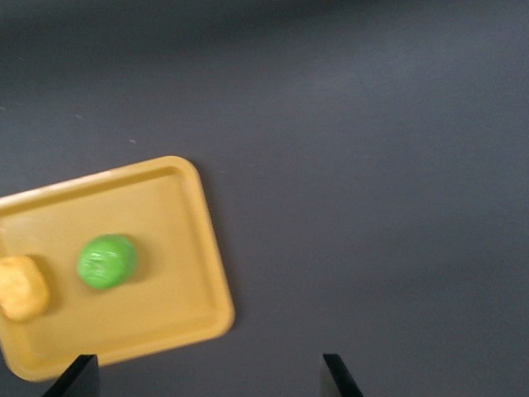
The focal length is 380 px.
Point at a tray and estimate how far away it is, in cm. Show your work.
Location: (173, 304)
Opposite edges: (75, 179), (120, 360)
Size in the image = √((120 − 75)² + (360 − 179)²) = 187 px
Physical size ≈ 26.7 cm
Depth = focal length × physical size / size in the image = 380 × 26.7 / 187 = 54.3 cm
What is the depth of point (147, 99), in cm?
52.8
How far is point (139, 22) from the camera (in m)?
0.514
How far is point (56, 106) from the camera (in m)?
0.524
